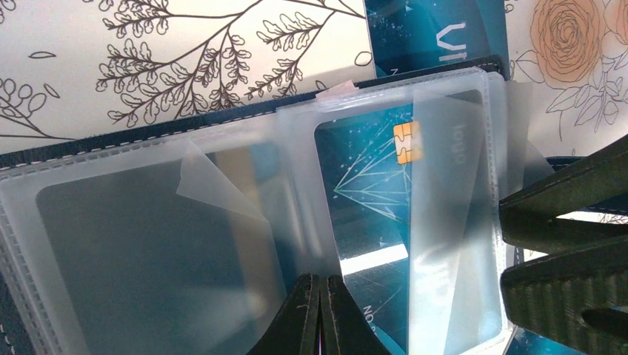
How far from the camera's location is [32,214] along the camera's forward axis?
0.067 meters

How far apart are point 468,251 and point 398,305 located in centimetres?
2.8

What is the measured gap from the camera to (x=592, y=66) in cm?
12.8

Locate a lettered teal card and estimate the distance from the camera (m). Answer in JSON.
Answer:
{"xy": [438, 33], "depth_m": 0.104}

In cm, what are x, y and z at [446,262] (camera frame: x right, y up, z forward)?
(4.0, -2.6, 9.8)

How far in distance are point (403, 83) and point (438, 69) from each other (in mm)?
23

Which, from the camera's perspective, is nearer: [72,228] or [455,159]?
[72,228]

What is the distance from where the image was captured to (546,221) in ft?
0.321

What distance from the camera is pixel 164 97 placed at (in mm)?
82

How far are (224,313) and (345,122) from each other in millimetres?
58

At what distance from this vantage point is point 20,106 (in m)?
0.073

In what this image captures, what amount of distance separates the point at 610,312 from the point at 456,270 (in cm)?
3.5

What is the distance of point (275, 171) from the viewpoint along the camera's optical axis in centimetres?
8.3

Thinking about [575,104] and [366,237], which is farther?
[575,104]

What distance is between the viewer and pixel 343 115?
0.272 ft

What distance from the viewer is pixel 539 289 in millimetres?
74

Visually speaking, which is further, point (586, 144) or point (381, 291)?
point (586, 144)

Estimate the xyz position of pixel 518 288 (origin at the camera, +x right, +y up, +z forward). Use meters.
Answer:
(0.049, -0.027, 0.077)
